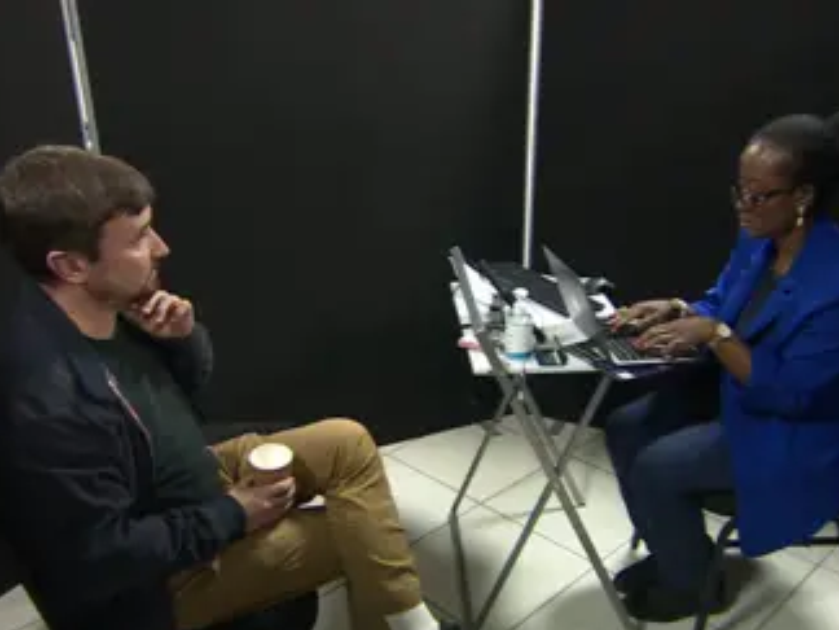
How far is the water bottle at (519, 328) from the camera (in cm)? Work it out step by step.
Edges: (519, 287), (519, 359)
Physical size ≈ 16.5 cm
Size in pixels = 359 − 287 = 72 px
Focal length ≈ 760 px
Depth = focal length × physical size ÷ size in pixels = 760 × 16.5 ÷ 72 = 174.2 cm
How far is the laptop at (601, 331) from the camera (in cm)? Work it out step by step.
Edges: (542, 246), (689, 360)
Physical size ≈ 42.4 cm
Size in pixels = √((689 − 542)² + (360 − 246)²) = 186 px
Depth = focal length × physical size ÷ size in pixels = 760 × 42.4 ÷ 186 = 173.2 cm
